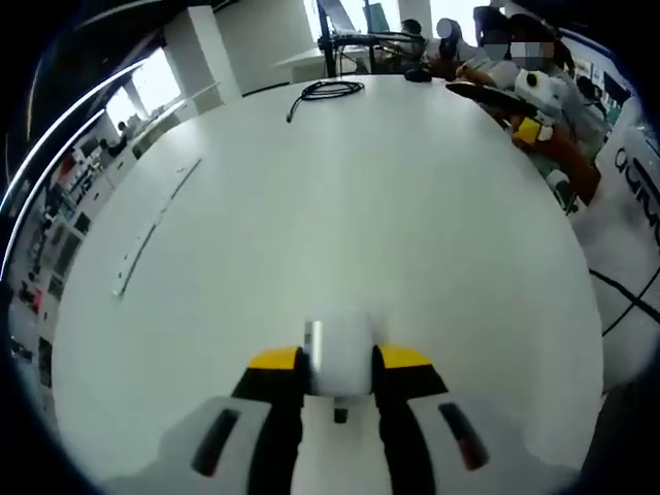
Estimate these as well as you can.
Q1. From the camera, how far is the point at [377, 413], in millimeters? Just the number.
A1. 104

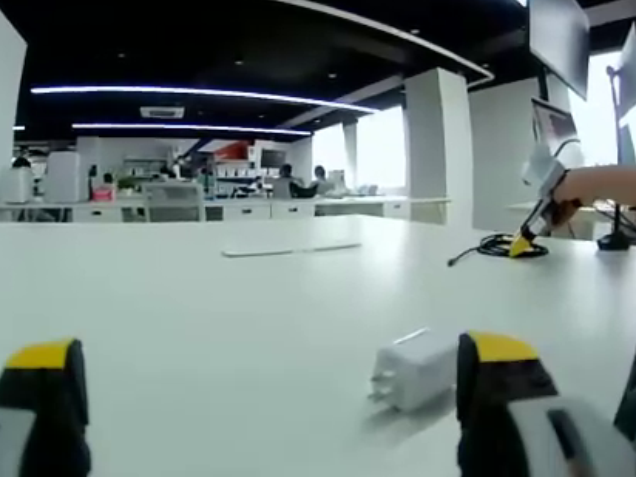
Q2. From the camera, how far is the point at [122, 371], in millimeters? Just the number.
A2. 186

